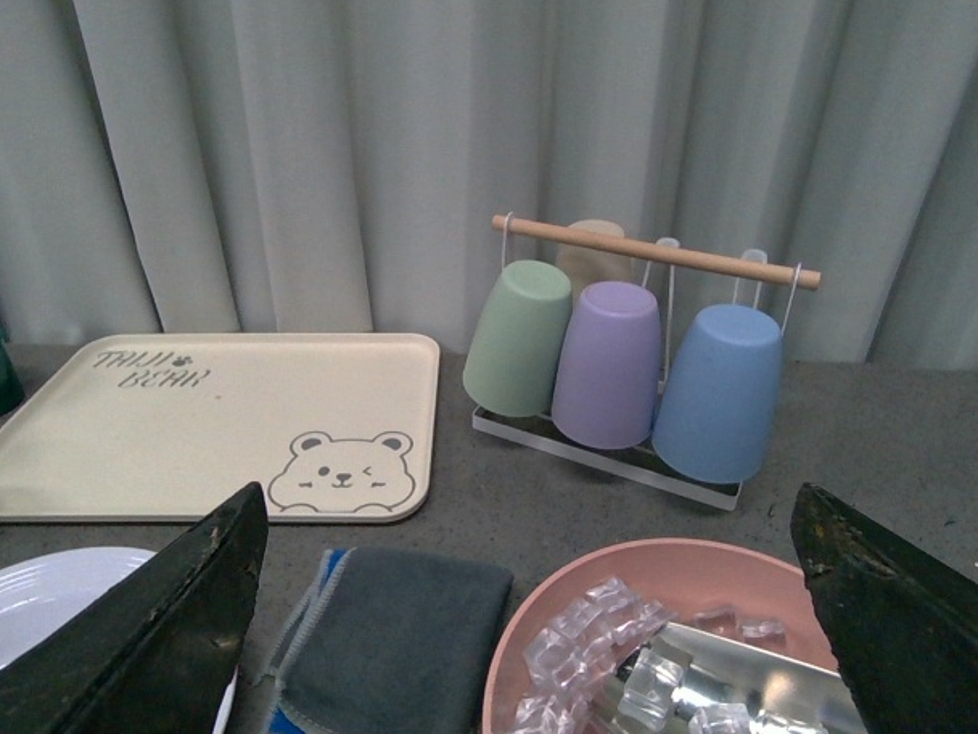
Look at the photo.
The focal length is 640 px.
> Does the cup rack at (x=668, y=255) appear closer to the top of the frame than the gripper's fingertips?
yes
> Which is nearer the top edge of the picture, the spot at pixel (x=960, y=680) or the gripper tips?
the gripper tips
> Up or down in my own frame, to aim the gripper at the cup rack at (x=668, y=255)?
down
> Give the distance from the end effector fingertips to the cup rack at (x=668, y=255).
about 43.9 centimeters
